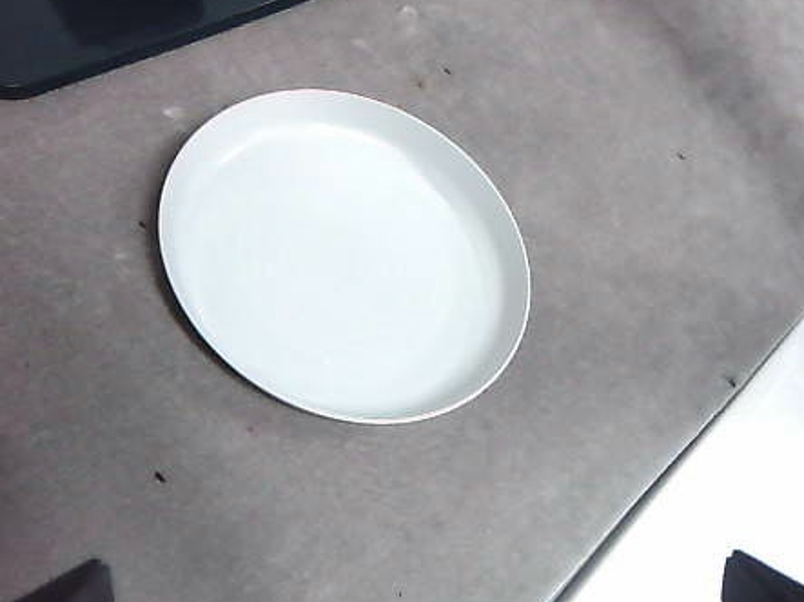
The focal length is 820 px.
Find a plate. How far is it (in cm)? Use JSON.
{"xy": [343, 252], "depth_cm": 41.6}
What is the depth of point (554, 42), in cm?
55.0
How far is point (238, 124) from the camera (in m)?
0.413
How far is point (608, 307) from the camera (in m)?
0.472
